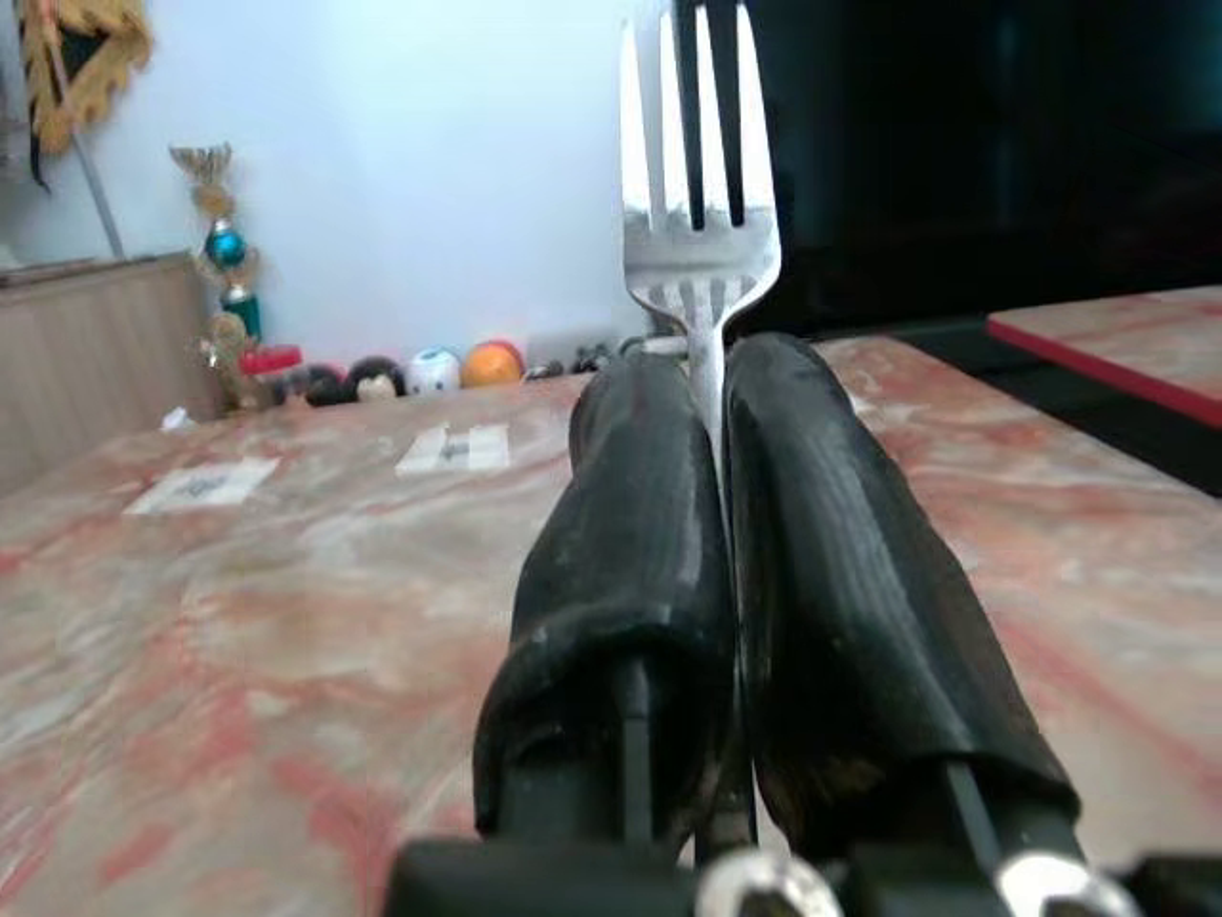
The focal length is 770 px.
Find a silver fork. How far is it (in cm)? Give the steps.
Position in the image: (701, 276)
Edges: (625, 244), (778, 240)
Apparent size = √((778 - 625)² + (244 - 240)²) = 153 px
Physical size ≈ 2.2 cm
Distance = focal length · physical size / apparent size = 770 · 2.2 / 153 = 11.1 cm
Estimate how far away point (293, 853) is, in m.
0.266
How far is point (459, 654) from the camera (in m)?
0.371
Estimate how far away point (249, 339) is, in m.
1.292
